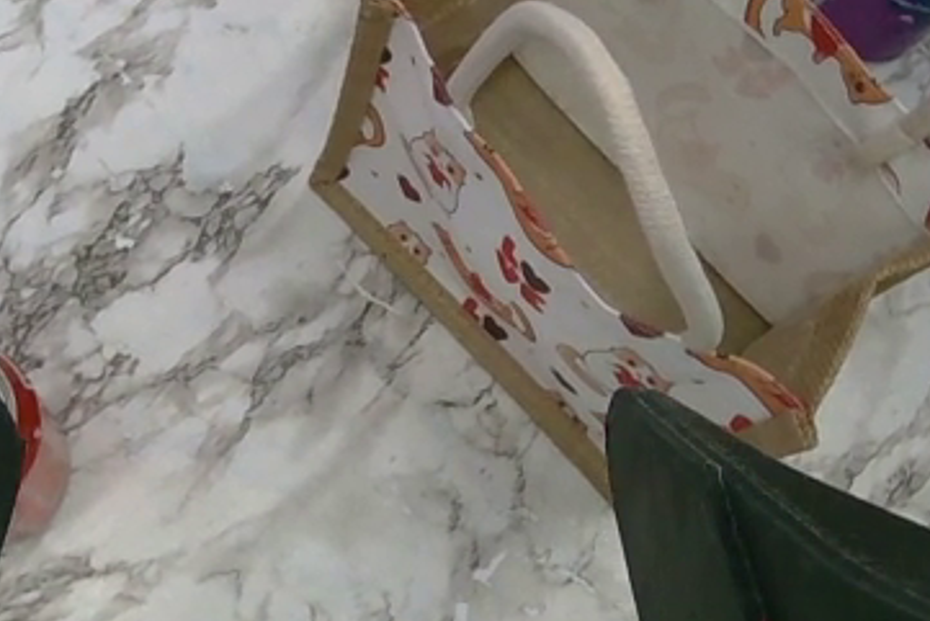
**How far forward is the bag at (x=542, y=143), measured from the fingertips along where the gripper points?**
306 millimeters

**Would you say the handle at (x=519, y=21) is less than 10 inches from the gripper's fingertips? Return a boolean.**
True

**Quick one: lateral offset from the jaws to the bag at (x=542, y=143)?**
Right: 103 millimeters

